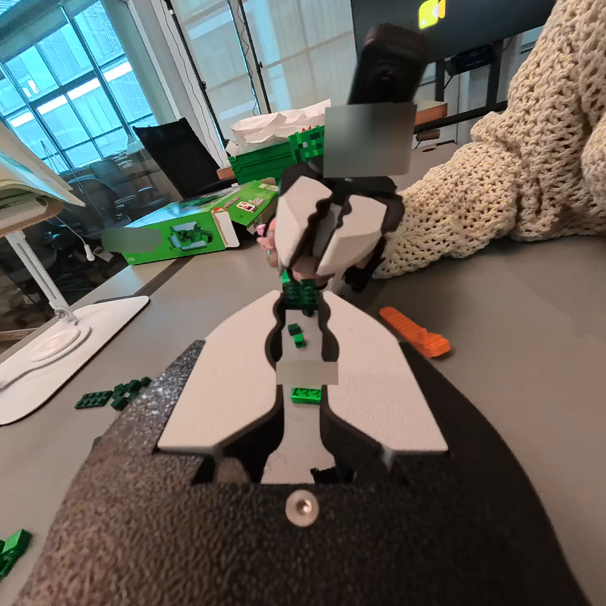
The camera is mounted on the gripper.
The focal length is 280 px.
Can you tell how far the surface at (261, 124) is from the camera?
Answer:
27.0 inches
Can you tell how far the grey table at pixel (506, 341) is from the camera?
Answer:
7.9 inches
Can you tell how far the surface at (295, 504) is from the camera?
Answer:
2.0 inches
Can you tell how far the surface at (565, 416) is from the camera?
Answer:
5.9 inches
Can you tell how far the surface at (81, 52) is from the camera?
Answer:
153.9 inches
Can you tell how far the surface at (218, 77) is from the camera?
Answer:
151.7 inches
